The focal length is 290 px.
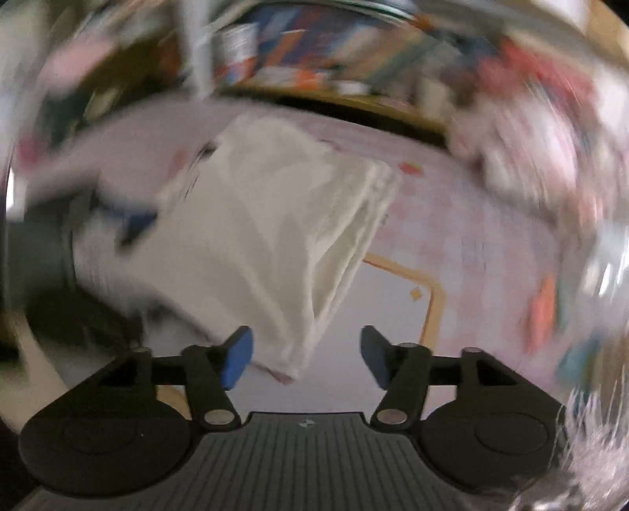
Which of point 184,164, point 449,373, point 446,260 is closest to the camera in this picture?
point 449,373

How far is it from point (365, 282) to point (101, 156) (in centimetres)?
52.0

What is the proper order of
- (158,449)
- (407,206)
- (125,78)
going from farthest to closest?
(125,78) → (407,206) → (158,449)

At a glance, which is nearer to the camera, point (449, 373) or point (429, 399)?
point (449, 373)

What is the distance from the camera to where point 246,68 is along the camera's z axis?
1.911ft

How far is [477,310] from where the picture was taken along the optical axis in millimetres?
243

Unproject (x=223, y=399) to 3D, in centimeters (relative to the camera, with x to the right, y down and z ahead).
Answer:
(-1.9, 3.3, 6.2)

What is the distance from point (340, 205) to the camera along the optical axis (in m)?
0.321

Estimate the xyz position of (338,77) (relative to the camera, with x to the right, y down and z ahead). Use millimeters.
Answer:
(74, -394, 539)

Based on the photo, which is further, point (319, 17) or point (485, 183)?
point (319, 17)

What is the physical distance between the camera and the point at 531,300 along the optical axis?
25.0 cm

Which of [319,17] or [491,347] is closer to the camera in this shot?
[491,347]

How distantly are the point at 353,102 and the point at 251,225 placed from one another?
1.229 ft

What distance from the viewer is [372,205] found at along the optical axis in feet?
1.097

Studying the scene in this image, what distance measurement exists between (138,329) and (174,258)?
0.345 ft

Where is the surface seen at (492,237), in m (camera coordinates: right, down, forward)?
(0.237, -0.029, 0.313)

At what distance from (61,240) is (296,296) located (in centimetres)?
18.5

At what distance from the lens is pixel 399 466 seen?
0.041 m

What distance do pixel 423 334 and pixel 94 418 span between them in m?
0.235

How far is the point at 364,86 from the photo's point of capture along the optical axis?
1.701ft

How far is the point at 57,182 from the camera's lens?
38.4 centimetres

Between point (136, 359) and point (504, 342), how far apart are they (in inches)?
11.09

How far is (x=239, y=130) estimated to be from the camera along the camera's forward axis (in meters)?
0.427
